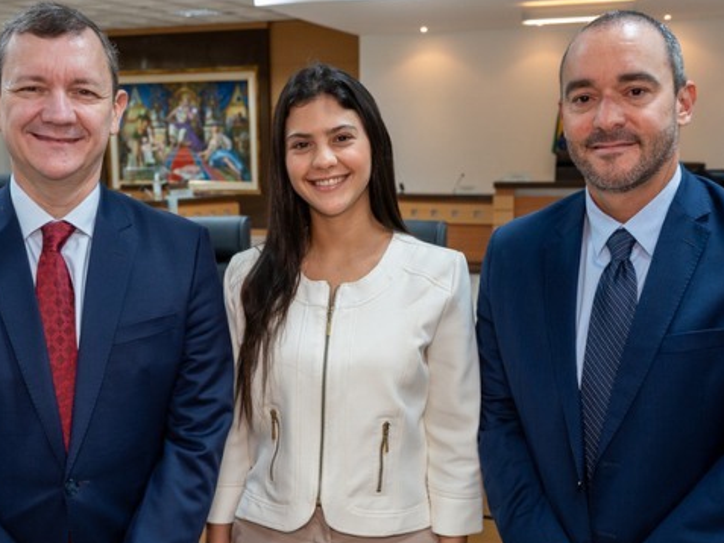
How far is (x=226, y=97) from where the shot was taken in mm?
13183

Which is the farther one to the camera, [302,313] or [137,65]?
[137,65]

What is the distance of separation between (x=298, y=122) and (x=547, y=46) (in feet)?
34.1

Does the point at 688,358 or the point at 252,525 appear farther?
the point at 252,525

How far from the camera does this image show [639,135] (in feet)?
4.42

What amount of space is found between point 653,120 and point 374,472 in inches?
31.3

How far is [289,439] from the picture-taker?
1.53 meters

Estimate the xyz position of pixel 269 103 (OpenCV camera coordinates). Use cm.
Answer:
(-148, -267, 1281)

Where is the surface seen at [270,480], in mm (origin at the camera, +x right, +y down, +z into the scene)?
(-177, 407, 1549)

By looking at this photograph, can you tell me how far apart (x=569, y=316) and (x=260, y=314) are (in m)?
0.58

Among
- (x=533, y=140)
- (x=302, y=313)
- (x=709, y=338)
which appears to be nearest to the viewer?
(x=709, y=338)

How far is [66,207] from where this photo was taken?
1447 millimetres

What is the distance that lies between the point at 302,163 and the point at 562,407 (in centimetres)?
67

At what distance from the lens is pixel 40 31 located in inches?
52.1

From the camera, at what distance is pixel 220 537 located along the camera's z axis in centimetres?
159

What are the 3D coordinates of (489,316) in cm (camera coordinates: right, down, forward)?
(25, 9, 156)

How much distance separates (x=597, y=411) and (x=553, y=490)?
17cm

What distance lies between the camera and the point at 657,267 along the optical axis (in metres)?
1.35

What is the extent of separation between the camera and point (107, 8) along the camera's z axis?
36.2 feet

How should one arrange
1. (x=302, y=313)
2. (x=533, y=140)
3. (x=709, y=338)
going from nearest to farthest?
(x=709, y=338)
(x=302, y=313)
(x=533, y=140)

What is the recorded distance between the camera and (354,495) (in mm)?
1496

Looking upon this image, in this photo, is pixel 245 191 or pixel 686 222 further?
pixel 245 191

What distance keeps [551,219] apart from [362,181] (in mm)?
376
